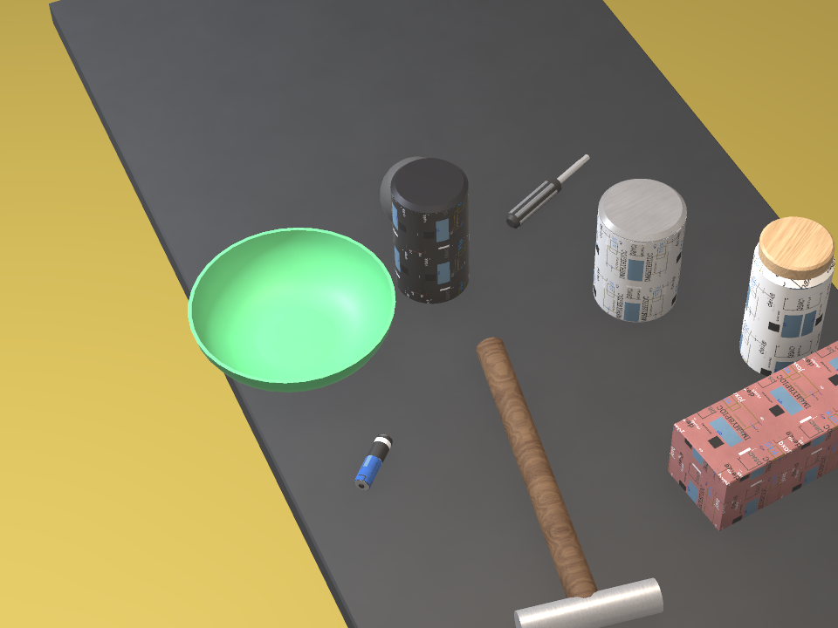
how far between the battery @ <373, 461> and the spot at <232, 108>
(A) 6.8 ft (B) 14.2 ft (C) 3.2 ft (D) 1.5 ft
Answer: (D) 1.5 ft
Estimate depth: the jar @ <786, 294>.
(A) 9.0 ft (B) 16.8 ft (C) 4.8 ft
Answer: (C) 4.8 ft
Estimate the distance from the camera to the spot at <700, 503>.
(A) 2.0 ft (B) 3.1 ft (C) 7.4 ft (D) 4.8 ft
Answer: (D) 4.8 ft
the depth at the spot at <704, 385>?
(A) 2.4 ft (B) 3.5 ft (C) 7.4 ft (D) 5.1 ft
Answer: (D) 5.1 ft
